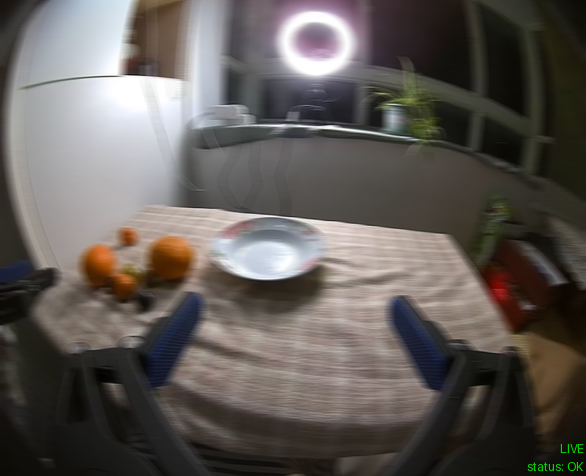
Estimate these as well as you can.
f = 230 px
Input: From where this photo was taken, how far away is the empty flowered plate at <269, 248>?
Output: 0.383 meters.
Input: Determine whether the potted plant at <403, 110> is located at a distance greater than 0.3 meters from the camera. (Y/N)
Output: Y.
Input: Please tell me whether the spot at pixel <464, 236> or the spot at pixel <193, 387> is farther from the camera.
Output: The spot at pixel <464, 236>.
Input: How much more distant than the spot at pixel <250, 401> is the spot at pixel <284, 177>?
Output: 0.585 meters.
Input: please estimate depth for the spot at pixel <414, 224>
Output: 0.753 meters.
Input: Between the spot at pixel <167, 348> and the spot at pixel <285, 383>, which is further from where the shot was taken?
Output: The spot at pixel <285, 383>.
